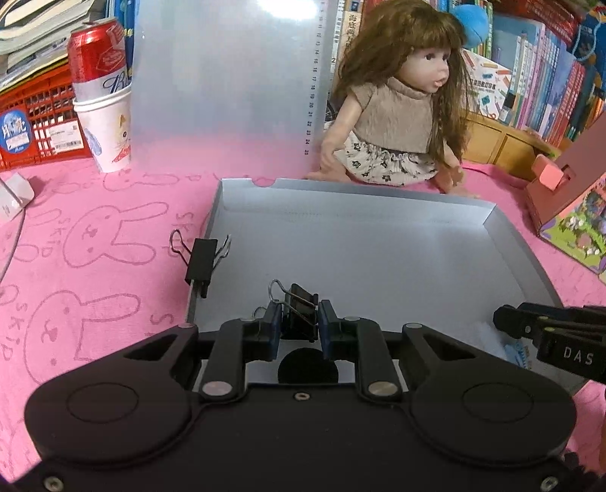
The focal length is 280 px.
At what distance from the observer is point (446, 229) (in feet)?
0.873

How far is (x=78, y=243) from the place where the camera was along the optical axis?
196 millimetres

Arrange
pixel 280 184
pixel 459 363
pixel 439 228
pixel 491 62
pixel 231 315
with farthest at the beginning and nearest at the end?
1. pixel 491 62
2. pixel 439 228
3. pixel 280 184
4. pixel 231 315
5. pixel 459 363

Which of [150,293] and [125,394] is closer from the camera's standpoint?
[125,394]

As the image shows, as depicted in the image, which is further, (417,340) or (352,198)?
(352,198)

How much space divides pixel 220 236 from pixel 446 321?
0.617ft

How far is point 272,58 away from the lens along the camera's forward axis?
0.251 m

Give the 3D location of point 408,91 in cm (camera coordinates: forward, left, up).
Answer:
(26.0, -11.6, 16.0)

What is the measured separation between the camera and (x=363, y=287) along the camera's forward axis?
20.4 centimetres

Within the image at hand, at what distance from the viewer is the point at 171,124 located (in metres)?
0.268

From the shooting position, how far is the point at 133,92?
0.242 m

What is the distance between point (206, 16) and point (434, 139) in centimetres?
29.5

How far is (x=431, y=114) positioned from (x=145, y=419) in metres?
0.350

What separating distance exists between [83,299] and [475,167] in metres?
0.533

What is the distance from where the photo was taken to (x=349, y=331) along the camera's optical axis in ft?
0.328

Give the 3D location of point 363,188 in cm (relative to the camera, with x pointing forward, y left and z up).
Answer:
(24.8, -5.6, 4.5)

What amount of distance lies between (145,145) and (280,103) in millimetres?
158

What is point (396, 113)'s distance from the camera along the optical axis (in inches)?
11.10

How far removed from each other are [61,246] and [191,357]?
0.218m

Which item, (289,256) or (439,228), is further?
(439,228)

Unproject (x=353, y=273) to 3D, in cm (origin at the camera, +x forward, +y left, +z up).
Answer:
(21.1, -3.9, -2.7)

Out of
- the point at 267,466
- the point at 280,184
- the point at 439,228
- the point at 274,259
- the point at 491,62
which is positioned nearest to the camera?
the point at 267,466

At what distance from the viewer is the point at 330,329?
10.3cm
